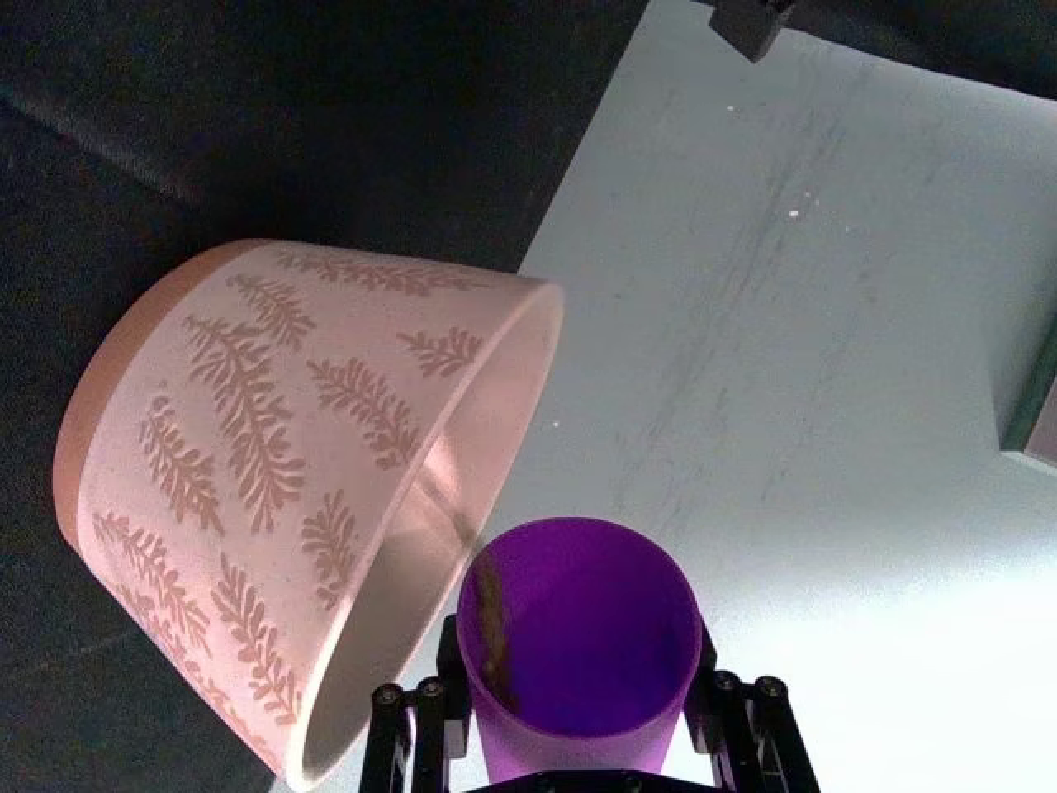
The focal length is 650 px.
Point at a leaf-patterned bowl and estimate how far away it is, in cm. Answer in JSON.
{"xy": [291, 436], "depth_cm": 11.3}
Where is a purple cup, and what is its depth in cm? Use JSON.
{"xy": [600, 610], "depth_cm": 16.4}
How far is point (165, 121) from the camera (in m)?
0.128
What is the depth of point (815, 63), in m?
0.727
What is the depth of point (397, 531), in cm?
22.3
